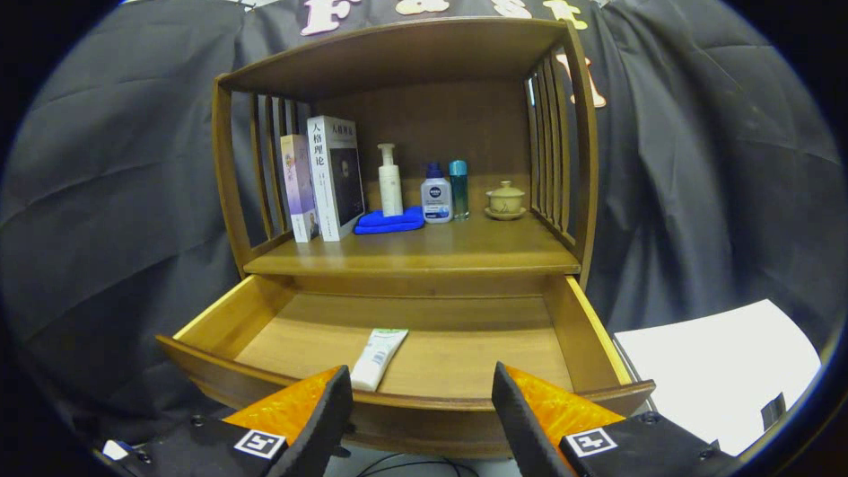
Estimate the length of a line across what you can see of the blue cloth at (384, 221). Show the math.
True size ≈ 12.5 cm
Endpoints: (357, 224), (422, 217)
Size in the image = √((422 - 357)² + (224 - 217)²) = 65 px
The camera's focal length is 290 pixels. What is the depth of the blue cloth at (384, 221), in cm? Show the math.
Distance from the camera = focal length × true size / size in the image = 290 × 12.5 / 65 = 55.8 cm
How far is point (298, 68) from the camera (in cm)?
36.6
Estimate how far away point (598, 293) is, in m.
1.006
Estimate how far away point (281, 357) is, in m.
0.365
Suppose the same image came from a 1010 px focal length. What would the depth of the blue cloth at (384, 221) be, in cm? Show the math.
Distance from the camera = focal length × true size / size in the image = 1010 × 12.5 / 65 = 194.2 cm
